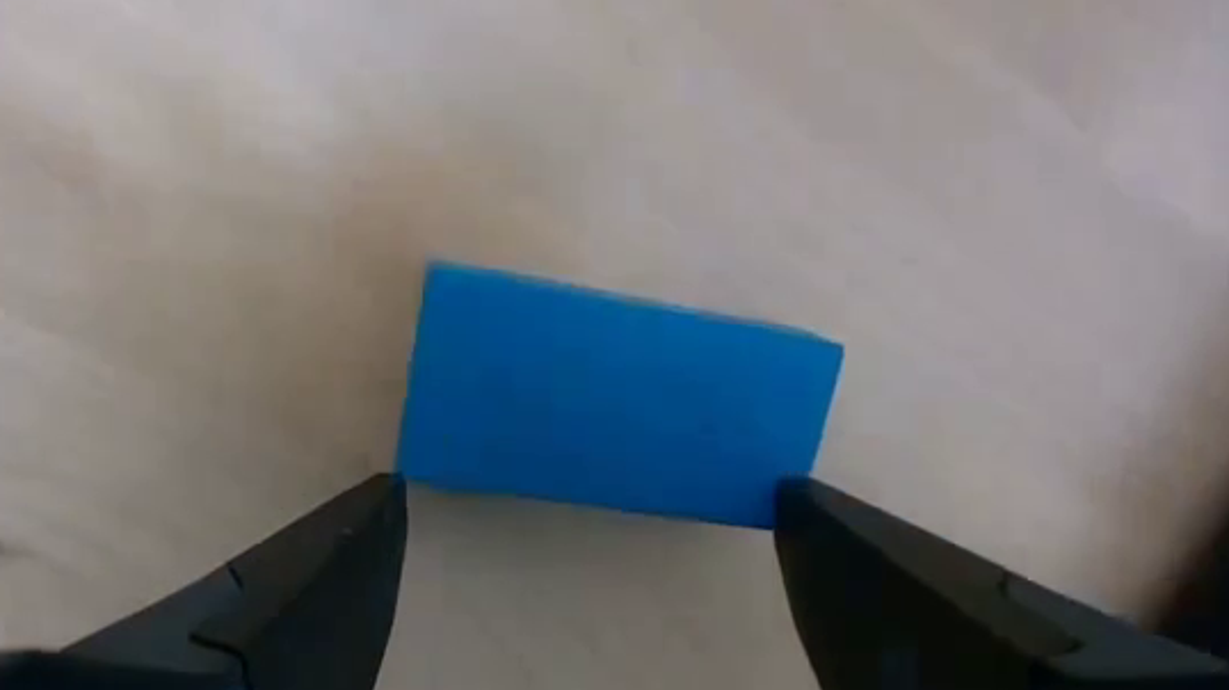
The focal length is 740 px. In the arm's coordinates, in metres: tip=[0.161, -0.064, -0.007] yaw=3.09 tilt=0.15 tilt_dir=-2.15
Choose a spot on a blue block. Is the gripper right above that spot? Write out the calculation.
Blue block: at (604, 400)
Spot straight below the gripper: (590, 498)
Error right in the picture: about -0.001 m
Error up in the picture: about 0.018 m
Picture right, in the arm's axes = (cos(yaw), sin(yaw)) = (cos(3.09), sin(3.09)) = (-0.999, 0.052)
Picture up, in the arm's axes = (-sin(yaw), cos(yaw)) = (-0.052, -0.999)
Move = error right * picture right + error up * picture up = -0.001 * (-0.999, 0.052) + 0.018 * (-0.052, -0.999) = (0.000, -0.018) m
Goal = tip + move = (0.161, -0.064) + (0.000, -0.018) = (0.161, -0.082) m
Length of the move = sqrt(0.000^2 + (-0.018)^2) = 0.018 m
Lined up (within 0.02 m)? 0.018 < 0.02, so yes
